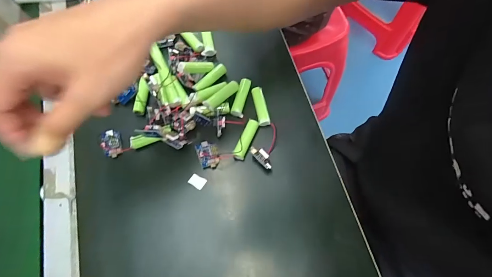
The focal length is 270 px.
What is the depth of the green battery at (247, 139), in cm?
32.8
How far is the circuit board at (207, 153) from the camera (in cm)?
32.7
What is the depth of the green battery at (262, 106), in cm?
35.0
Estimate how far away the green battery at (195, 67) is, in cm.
35.2
